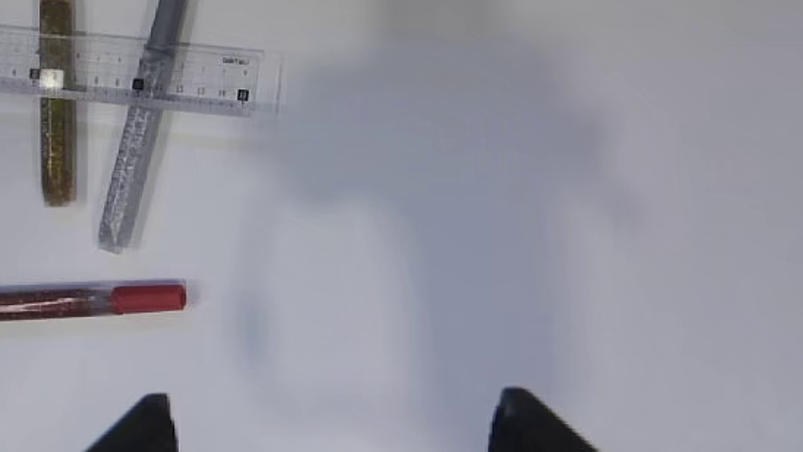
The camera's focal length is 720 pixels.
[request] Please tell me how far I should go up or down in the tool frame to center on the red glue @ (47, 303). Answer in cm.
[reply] down: 9.0 cm
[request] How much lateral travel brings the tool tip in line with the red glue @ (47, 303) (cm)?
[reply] left: 13.3 cm
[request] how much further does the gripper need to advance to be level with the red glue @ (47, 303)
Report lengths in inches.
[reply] 8.4 in
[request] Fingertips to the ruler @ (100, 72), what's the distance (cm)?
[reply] 28.4 cm
